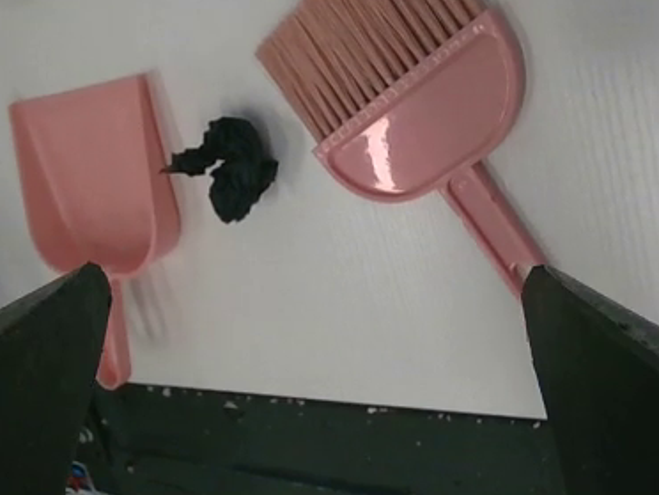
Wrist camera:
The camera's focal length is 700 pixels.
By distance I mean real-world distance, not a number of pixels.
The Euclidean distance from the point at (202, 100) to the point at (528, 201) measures 19.7 centimetres.
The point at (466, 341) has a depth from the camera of 37.0 centimetres.
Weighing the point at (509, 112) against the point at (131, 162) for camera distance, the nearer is the point at (509, 112).
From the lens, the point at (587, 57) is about 28.0 centimetres away.
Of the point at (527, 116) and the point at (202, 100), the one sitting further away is the point at (202, 100).
